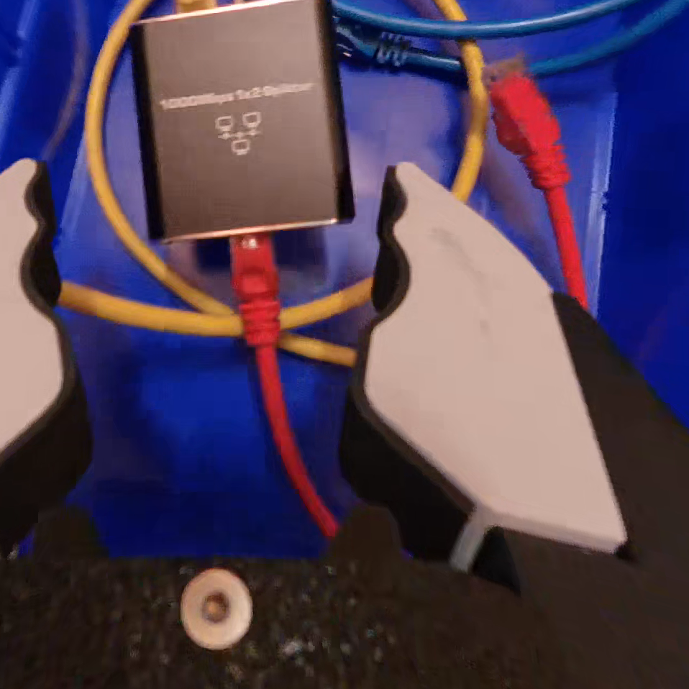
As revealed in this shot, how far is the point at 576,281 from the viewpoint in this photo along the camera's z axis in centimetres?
19.2

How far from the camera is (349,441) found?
83 millimetres

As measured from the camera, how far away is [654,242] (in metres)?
0.19

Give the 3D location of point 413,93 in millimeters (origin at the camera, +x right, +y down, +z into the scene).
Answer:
(24, -91, 203)

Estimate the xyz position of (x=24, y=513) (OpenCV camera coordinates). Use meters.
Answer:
(-0.038, 0.020, 0.068)

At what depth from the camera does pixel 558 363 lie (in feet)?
0.28

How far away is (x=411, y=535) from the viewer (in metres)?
0.08

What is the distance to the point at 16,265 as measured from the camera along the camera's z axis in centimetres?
8.2

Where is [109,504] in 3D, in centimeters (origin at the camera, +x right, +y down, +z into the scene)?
(-8.0, 5.1, 19.8)

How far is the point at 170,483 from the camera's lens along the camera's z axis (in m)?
0.20

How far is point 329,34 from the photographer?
12.6 centimetres

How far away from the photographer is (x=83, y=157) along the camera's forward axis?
0.614 ft
